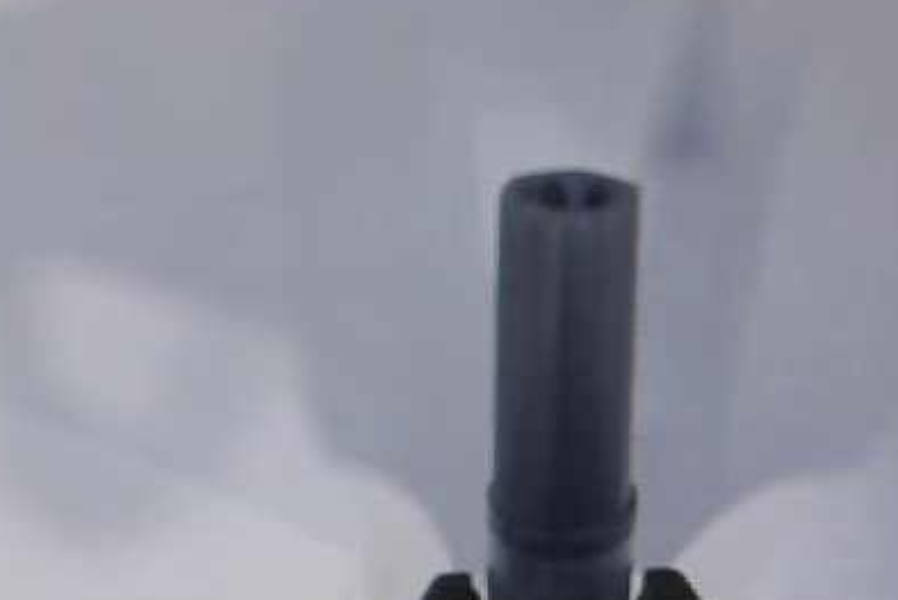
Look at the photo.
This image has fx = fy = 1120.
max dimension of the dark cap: 35 mm.
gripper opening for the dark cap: 12 mm.
